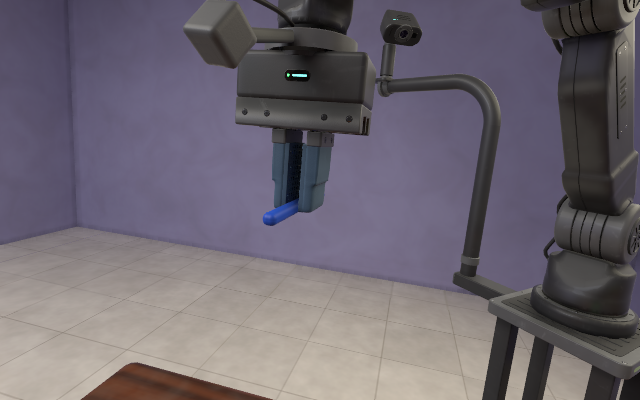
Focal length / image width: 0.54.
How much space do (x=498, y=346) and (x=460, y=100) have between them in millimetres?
2407

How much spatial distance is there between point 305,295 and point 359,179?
3.384 ft

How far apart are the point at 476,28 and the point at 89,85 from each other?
352.3 centimetres

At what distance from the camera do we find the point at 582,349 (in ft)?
1.515

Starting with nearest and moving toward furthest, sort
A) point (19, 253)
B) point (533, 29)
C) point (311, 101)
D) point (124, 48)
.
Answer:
point (311, 101) → point (533, 29) → point (19, 253) → point (124, 48)

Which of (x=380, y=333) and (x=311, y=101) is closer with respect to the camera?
(x=311, y=101)

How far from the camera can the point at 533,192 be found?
2605 millimetres

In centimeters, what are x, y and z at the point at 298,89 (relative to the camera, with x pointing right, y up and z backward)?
(-1.5, 7.7, -24.6)

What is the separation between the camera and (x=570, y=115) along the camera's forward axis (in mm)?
433

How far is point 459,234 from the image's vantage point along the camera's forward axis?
2784 mm

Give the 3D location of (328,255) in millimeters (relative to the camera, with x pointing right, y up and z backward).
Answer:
(75, -488, -3091)

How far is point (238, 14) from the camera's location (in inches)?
6.79

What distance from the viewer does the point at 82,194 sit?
3687mm

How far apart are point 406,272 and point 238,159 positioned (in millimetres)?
1768

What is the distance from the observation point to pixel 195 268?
2910 mm

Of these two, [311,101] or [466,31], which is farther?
[466,31]

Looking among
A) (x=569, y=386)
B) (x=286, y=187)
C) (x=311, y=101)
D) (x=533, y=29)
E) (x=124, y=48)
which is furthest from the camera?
(x=124, y=48)

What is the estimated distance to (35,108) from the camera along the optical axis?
3213mm

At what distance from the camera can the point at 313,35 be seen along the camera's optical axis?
0.762 ft

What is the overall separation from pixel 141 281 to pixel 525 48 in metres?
3.233

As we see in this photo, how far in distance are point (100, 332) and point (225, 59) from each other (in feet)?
7.378

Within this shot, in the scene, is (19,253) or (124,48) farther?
(124,48)

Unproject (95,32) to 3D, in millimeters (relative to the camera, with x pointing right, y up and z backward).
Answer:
(-2141, 1597, -3351)
